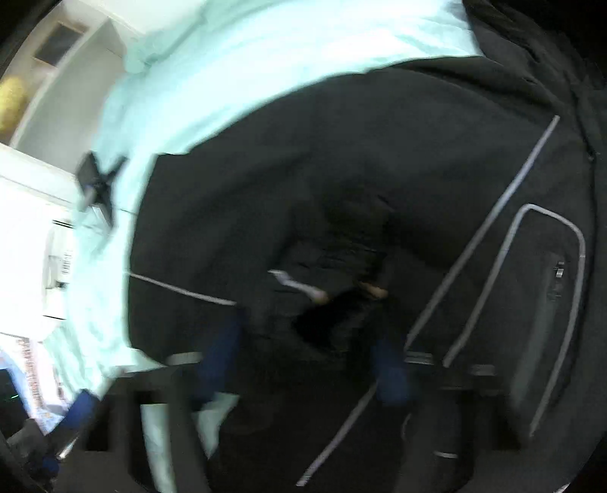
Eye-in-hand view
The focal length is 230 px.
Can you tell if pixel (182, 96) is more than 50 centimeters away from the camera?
nope
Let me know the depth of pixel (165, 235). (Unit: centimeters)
About 13.2 centimeters.
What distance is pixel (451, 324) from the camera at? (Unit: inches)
Depth: 3.6 inches.
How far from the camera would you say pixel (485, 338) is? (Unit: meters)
Somewhere near 0.080 meters.
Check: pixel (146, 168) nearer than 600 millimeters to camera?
yep
